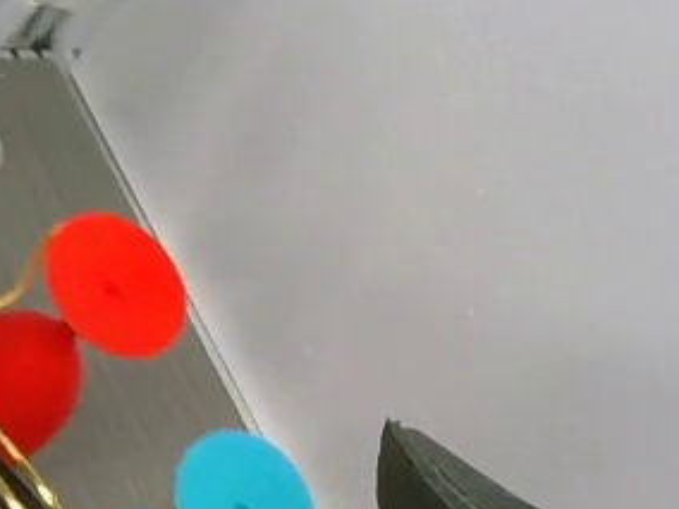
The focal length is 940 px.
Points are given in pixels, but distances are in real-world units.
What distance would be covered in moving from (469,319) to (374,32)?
226mm

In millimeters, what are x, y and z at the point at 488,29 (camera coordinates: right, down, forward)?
(99, -152, 679)

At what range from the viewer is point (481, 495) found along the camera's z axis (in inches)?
4.39

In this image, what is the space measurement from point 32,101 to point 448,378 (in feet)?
1.520

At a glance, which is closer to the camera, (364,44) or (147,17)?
(364,44)

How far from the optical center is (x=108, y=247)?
43.2cm

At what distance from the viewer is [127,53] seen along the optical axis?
2.935 feet

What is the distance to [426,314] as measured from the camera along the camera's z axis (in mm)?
727

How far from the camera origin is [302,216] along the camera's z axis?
79.0 cm

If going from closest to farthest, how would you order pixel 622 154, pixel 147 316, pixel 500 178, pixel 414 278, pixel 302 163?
1. pixel 147 316
2. pixel 622 154
3. pixel 500 178
4. pixel 414 278
5. pixel 302 163

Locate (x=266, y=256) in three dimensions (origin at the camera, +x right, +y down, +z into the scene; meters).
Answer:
(-0.064, 0.003, 0.815)

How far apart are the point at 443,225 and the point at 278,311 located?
0.178 meters

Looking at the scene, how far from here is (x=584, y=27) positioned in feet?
2.103

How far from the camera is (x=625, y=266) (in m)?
0.639

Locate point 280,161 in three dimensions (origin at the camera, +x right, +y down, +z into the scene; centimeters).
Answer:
(-5.1, -7.7, 79.6)

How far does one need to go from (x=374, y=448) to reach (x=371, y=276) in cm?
14.1

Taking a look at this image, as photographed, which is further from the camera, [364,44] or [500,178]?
[364,44]

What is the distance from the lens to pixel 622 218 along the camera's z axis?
2.086 feet

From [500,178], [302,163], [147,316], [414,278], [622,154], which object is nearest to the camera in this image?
[147,316]

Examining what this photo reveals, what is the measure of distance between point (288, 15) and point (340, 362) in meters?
0.284

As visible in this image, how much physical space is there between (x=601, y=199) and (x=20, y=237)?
452 mm

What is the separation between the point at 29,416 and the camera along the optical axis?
464 mm

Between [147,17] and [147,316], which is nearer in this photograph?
[147,316]
